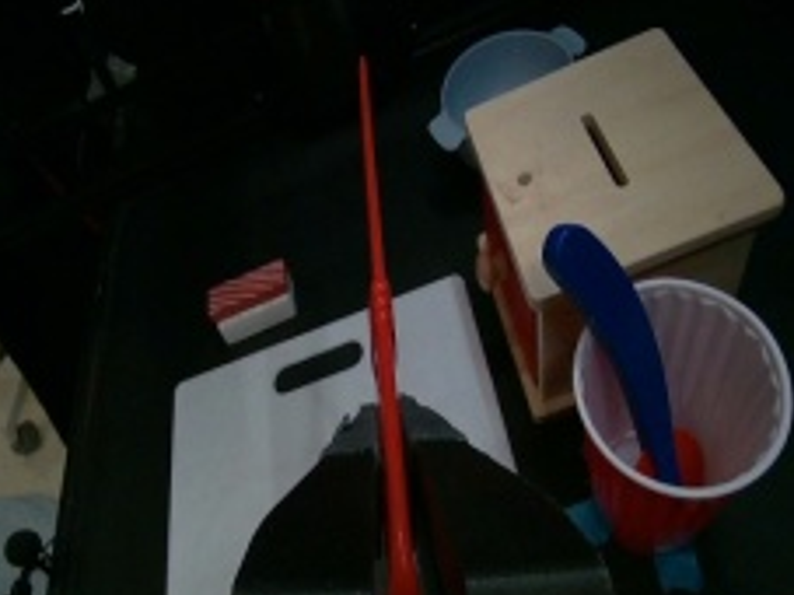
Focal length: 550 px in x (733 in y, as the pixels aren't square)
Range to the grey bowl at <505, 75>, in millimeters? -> ~537 millimeters
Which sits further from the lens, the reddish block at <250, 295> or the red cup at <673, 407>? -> the reddish block
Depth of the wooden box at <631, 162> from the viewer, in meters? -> ~0.344 meters
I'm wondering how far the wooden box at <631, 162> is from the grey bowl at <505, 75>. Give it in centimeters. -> ~22.8 centimeters
